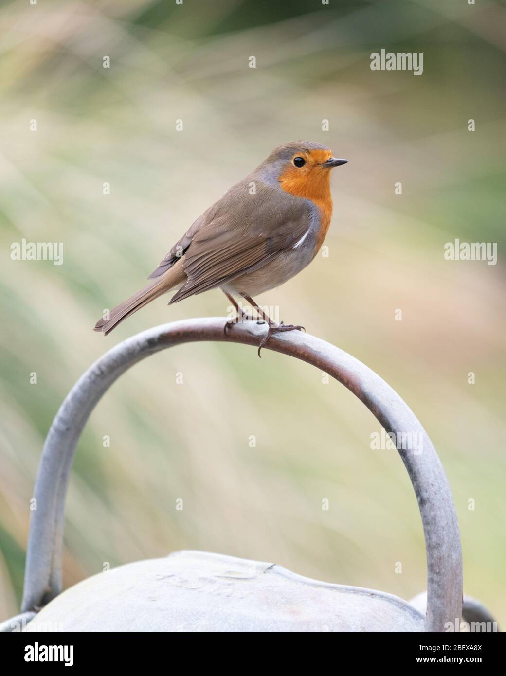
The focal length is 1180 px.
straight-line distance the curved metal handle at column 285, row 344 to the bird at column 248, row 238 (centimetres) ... 11.0
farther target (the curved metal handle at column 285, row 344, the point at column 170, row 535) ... point at column 170, row 535
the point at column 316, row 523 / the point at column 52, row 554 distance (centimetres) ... 22.9
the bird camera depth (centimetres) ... 54.7
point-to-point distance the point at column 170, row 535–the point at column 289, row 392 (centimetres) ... 11.9
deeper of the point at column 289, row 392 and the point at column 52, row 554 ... point at column 289, row 392
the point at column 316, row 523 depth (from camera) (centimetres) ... 68.4
